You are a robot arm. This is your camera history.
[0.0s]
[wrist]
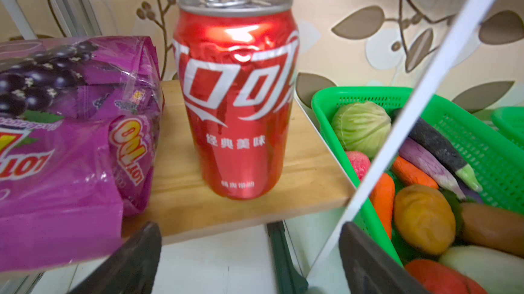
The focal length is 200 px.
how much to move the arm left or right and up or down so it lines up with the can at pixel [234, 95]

0.006 meters left, then 0.056 meters up

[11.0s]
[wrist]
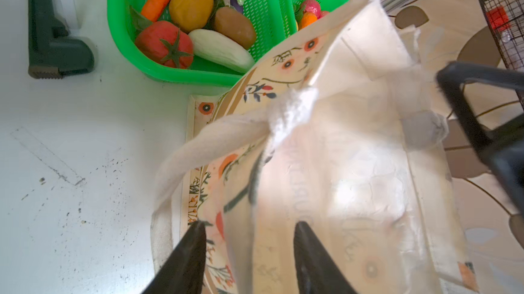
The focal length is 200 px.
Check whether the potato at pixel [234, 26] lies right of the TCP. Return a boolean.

False

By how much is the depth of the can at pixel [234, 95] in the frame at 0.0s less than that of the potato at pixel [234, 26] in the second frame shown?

0.272 meters

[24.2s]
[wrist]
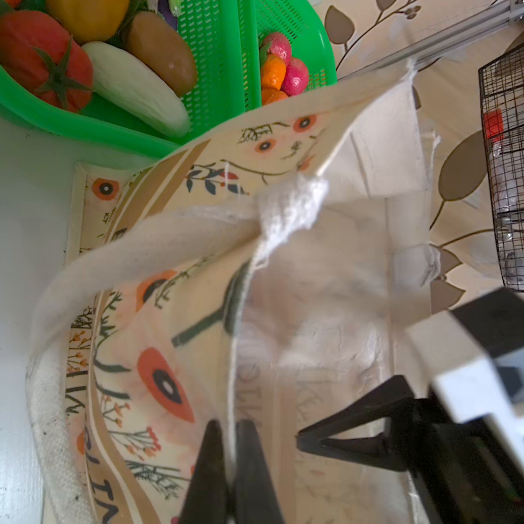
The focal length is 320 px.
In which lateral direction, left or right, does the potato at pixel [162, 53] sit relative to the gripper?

Left

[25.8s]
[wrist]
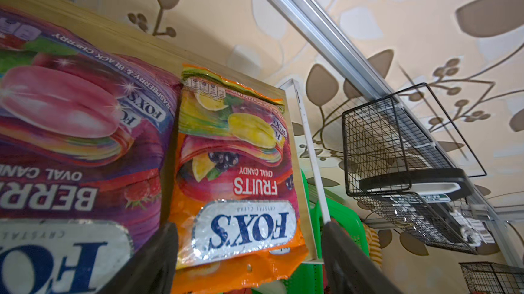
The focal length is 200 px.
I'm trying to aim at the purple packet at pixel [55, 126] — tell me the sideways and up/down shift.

0.099 meters left, then 0.038 meters up

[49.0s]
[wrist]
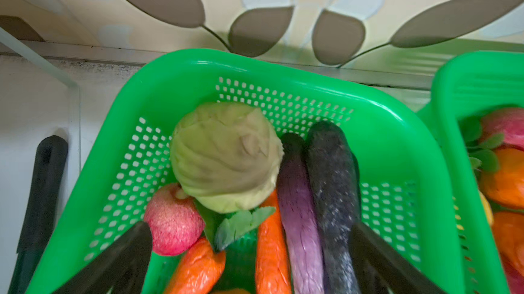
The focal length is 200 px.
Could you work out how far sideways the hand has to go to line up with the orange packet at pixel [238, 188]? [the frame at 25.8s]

0.008 meters left

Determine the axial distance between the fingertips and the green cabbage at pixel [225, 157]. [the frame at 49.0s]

0.061 meters

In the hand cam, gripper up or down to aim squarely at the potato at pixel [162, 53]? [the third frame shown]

Up

